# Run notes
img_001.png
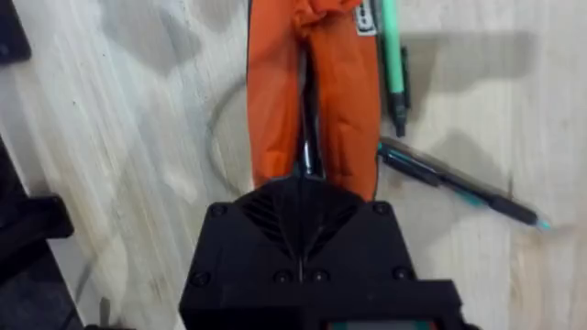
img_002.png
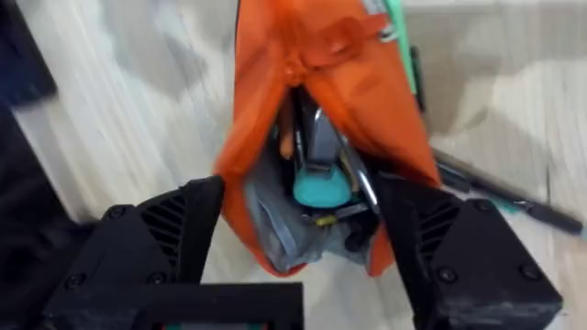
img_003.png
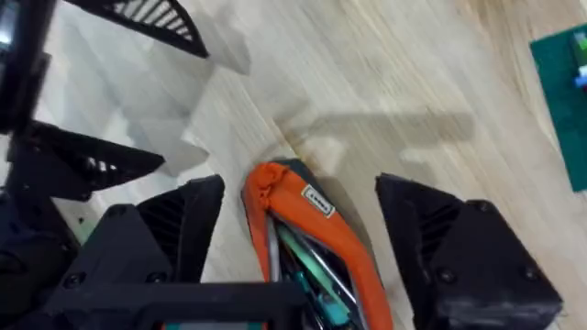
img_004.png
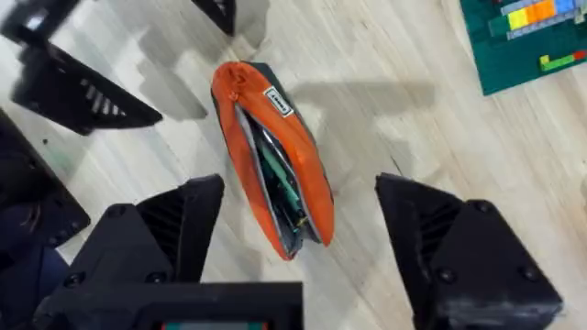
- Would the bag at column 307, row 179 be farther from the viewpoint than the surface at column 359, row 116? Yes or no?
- no
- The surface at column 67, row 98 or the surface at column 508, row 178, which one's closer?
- the surface at column 67, row 98
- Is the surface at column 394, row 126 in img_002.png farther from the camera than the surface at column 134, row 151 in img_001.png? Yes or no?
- no
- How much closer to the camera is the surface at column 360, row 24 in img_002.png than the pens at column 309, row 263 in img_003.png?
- 15.2 cm
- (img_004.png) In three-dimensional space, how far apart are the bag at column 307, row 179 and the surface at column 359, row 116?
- 12.2 cm
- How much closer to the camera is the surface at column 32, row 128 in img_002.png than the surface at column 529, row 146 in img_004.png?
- 7.4 cm
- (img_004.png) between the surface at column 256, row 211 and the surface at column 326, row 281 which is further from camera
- the surface at column 326, row 281
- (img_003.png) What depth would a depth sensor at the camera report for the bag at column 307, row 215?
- 29.0 cm
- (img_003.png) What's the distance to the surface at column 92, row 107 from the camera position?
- 40.1 cm
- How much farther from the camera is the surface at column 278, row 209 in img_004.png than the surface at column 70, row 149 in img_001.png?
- 6.6 cm
